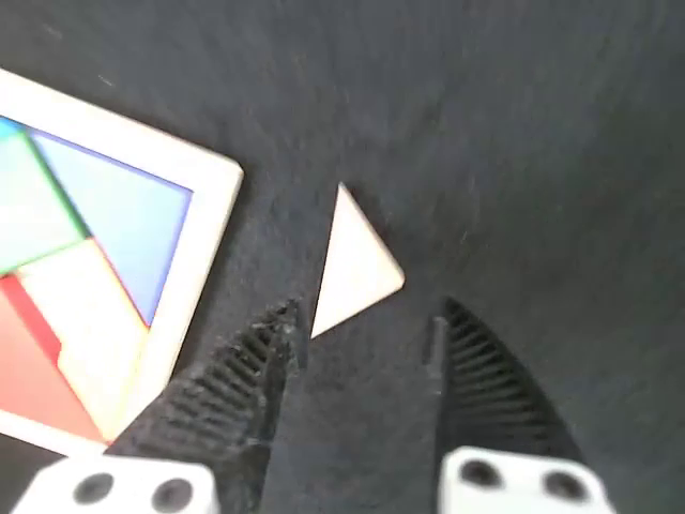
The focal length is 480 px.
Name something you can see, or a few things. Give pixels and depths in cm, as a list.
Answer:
- small triangle (355, 262): 15.7 cm

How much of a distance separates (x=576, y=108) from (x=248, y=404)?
122mm

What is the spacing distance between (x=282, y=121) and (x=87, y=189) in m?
0.061

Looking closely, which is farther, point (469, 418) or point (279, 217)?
point (279, 217)

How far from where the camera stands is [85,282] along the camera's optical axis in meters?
0.154

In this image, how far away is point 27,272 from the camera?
15.3 centimetres

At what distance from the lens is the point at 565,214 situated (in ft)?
0.502

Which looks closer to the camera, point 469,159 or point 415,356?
point 469,159

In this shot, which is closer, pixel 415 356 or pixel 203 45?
pixel 203 45

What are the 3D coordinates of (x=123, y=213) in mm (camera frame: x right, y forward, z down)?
(-64, 148, -11)

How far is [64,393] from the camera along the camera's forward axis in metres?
0.168

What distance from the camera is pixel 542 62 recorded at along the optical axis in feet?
0.452

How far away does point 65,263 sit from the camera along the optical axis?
0.152 metres

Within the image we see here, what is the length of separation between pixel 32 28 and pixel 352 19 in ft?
0.292

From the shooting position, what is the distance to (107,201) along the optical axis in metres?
0.147

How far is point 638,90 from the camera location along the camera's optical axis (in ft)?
0.460

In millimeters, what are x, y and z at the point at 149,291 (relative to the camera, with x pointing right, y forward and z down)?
(-60, 155, 14)

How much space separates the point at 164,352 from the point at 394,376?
0.079 m
